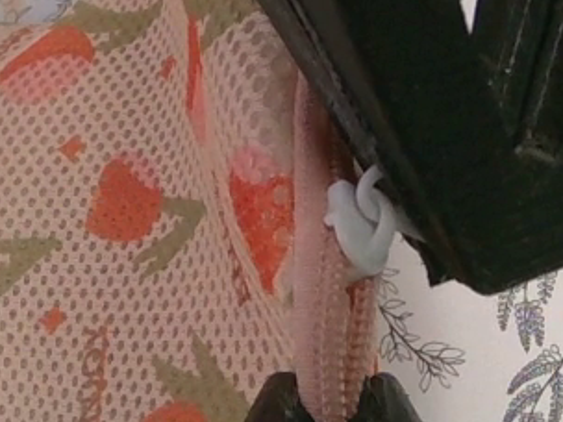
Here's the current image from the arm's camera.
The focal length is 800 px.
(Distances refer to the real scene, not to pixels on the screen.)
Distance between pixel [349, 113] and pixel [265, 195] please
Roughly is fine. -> 4 cm
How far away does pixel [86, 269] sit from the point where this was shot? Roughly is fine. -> 16 cm
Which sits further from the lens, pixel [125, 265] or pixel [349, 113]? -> pixel [125, 265]
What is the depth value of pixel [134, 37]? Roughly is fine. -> 17 cm
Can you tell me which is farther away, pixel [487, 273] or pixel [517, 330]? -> pixel [517, 330]
